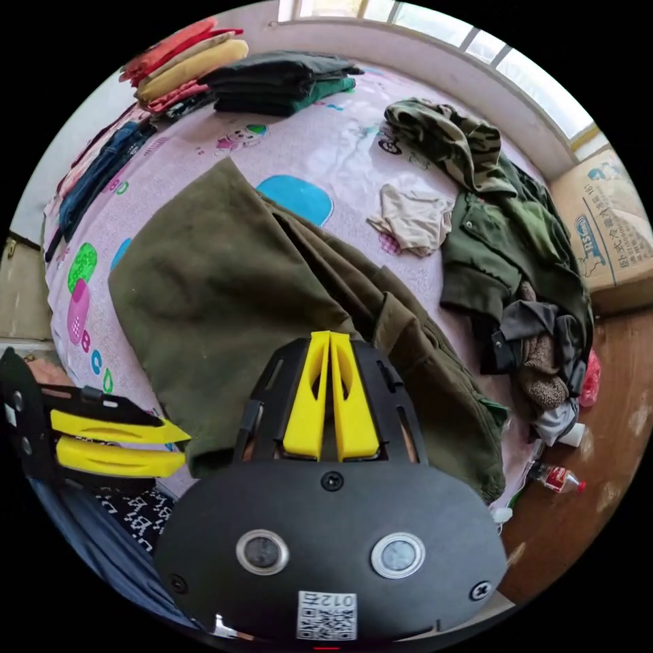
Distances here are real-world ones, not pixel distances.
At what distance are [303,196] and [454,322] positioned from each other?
1.183 ft

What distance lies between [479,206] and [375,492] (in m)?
0.544

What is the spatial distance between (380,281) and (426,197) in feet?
0.926

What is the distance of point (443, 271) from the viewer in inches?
12.42

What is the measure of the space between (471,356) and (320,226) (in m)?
0.370

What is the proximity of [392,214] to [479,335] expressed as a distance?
271 mm

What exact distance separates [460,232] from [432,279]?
0.458 feet

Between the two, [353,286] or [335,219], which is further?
[335,219]

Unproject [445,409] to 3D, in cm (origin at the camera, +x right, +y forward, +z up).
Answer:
(16.8, 23.1, -11.1)

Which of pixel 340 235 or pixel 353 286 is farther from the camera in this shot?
pixel 340 235

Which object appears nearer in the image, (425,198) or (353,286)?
(353,286)

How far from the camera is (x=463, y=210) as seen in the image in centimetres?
31.8

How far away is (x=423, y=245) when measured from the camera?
0.971 feet

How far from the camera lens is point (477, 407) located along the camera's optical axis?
21.8 cm

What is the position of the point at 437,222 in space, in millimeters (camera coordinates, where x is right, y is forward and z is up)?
(212, 298, 214)

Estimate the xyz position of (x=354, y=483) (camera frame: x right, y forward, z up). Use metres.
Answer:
(0.007, 0.043, -0.042)

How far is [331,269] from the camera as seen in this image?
0.213 m

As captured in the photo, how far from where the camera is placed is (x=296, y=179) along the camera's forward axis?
29.5cm

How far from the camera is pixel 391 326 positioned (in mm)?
201

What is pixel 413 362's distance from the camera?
21.4 centimetres

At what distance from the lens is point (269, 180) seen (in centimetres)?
28.8
